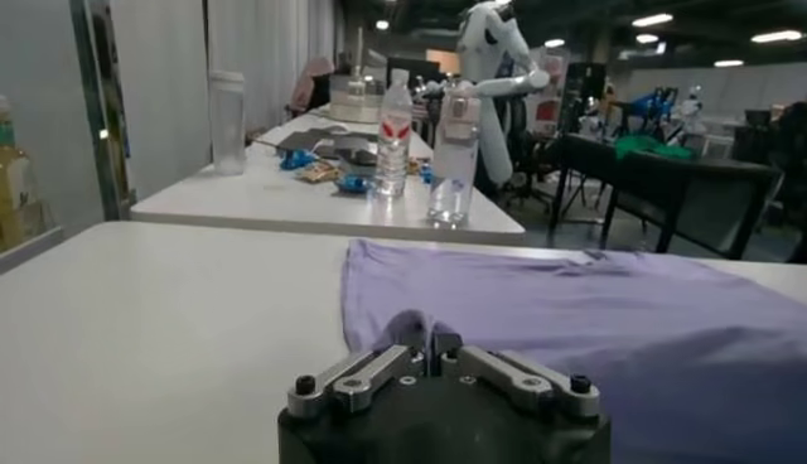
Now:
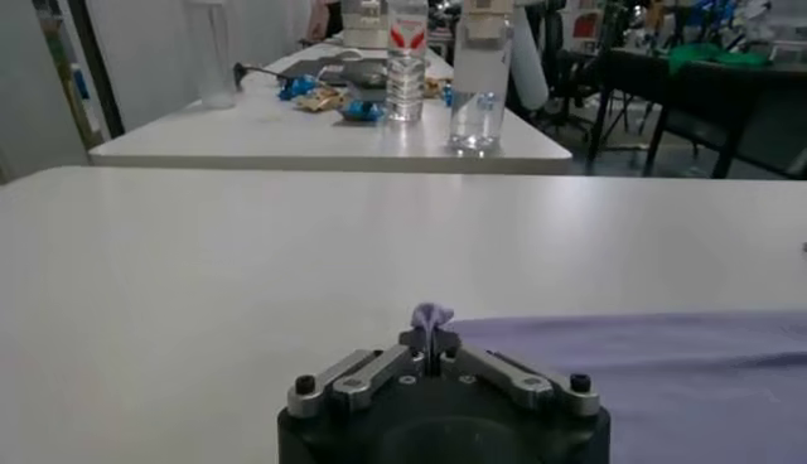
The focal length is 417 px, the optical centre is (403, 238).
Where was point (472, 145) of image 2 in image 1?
[446, 219]
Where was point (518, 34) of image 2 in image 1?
[486, 121]
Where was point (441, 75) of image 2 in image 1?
[419, 154]
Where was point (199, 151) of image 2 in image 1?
[221, 213]
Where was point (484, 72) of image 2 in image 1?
[457, 164]
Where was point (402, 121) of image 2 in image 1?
[388, 195]
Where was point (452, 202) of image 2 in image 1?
[431, 264]
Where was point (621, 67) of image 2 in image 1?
[575, 150]
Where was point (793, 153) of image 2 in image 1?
[721, 233]
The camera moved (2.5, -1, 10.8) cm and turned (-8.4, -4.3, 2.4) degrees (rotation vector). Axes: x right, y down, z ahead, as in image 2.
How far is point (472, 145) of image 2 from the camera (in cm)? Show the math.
In image 1: (446, 219)
Lens distortion: small
With the camera's turn undone = (446, 219) rotated by (8.4, 4.3, -2.4) degrees = (477, 154)
Disparity in y = 154 - 145 = 9 px, too small to triangulate
Depth: about 53.3 cm
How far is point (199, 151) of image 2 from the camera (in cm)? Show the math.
In image 1: (221, 213)
Lens distortion: small
With the camera's turn undone = (221, 213) rotated by (8.4, 4.3, -2.4) degrees = (252, 159)
Disparity in x = 252 - 199 = 53 px
Pixels from centre = 252 - 403 = -151 px
Depth = (focal length * move right - pixels from centre * move ahead) / disparity = (417 * 2.5 - (-151) * 10.8) / 53 = (1042.5 - (-1630.8)) / 53 = 2673.3 / 53 = 50.4 cm
